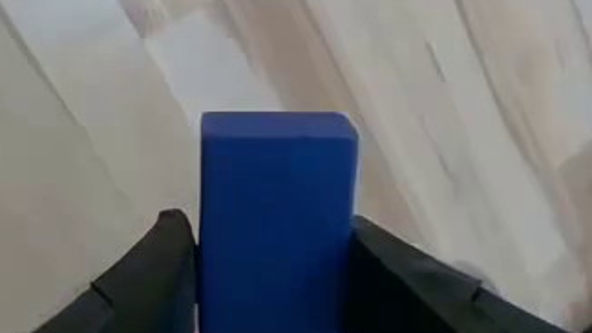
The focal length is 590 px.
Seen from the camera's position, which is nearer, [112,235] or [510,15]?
[112,235]

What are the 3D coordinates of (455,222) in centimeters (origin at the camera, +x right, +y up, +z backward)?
(8.8, -3.1, -35.1)

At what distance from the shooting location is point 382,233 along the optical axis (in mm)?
100

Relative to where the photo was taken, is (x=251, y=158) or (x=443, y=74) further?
(x=443, y=74)

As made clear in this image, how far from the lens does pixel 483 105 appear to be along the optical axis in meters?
0.345

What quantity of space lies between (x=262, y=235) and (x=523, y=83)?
0.297 m

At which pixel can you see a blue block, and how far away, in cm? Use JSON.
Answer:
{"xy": [276, 244], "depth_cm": 9.5}

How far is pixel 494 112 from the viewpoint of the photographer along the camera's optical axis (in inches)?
13.74

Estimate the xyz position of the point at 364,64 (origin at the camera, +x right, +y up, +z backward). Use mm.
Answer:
(34, 52, -308)

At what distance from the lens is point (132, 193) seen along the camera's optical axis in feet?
0.878

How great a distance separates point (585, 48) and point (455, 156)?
4.18 inches

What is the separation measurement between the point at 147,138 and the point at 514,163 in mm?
215

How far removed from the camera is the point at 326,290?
9.9cm

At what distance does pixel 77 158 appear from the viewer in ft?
0.833

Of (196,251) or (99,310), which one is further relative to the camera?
(196,251)

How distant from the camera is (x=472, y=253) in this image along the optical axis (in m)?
0.360

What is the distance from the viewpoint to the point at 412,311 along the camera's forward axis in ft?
0.255
